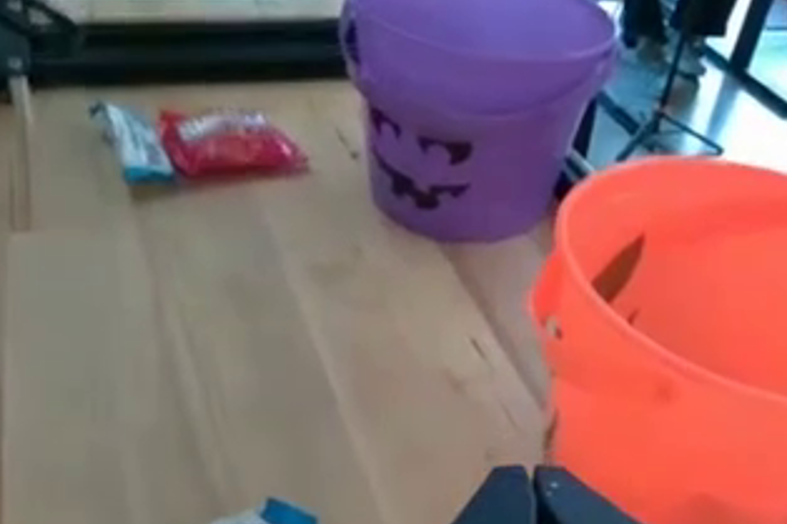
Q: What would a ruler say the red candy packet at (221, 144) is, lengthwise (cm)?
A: about 7.8 cm
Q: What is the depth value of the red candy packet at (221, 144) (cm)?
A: about 49.5 cm
